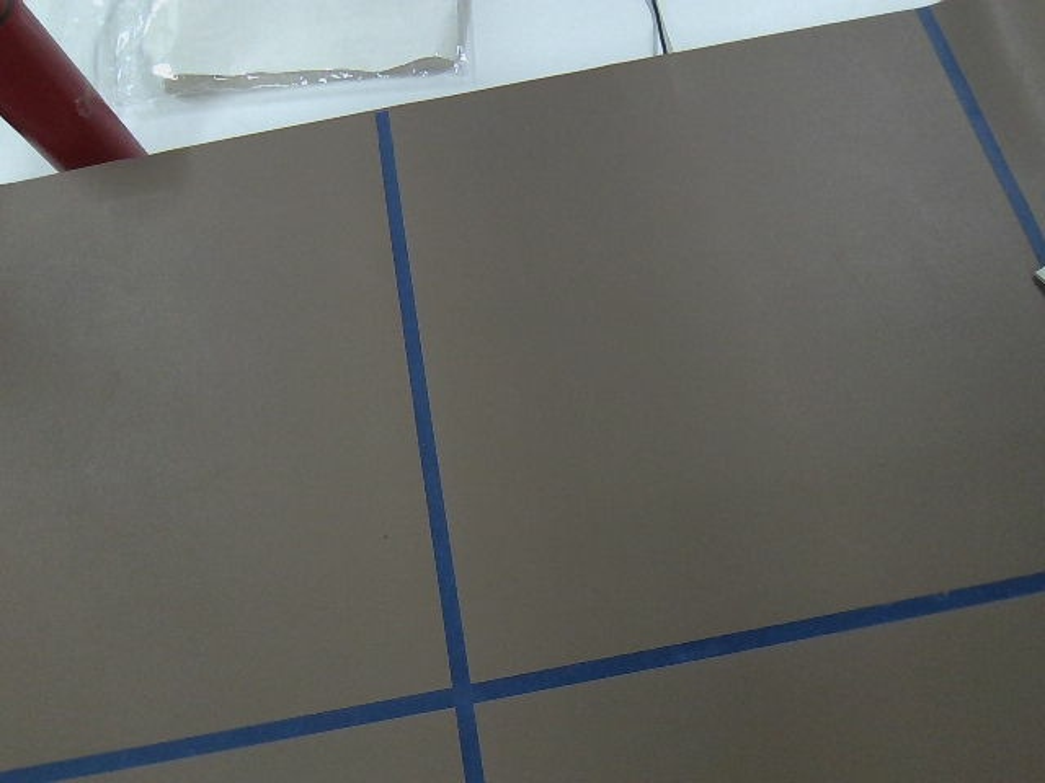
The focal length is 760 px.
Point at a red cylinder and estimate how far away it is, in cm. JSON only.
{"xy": [49, 101], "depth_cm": 53.4}
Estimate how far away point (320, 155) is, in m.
0.54
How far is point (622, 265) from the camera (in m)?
0.49
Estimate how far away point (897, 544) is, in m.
0.42
